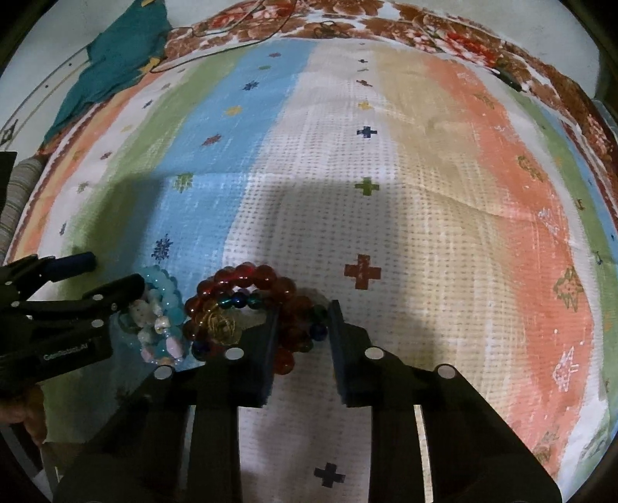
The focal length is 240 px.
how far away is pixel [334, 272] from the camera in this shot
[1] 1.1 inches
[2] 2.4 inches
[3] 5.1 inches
[3] 5.1 inches
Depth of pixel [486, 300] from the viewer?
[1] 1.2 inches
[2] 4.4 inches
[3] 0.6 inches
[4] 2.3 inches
[2] 4.4 inches
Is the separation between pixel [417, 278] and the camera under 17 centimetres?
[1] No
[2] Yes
[2] Yes
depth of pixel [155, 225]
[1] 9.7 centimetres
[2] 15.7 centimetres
[2] 15.7 centimetres
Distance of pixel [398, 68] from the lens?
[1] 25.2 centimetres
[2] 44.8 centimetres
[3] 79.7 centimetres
[1] 25.2 centimetres
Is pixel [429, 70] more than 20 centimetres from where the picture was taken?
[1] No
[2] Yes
[2] Yes
